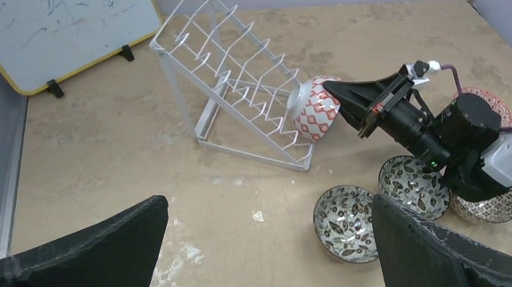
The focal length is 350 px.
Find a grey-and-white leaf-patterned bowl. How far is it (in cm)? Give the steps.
Location: (342, 212)
Edge pixels: (341, 185), (347, 261)
Apparent span = √((347 - 341)² + (261 - 185)²) = 76 px
Actual span ≈ 11.0 cm
Distance = focal length · actual span / apparent span = 350 · 11.0 / 76 = 50.7 cm
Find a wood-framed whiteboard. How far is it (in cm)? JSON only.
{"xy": [76, 1], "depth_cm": 60.5}
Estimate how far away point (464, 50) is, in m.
0.875
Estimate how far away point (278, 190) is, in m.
0.573
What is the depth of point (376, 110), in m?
0.483
